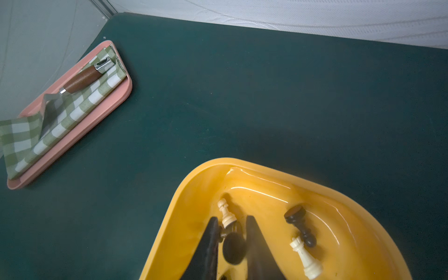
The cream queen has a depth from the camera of 0.142 m.
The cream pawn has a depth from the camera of 0.173 m.
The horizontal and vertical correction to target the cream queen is 0.072 m right and 0.067 m down.
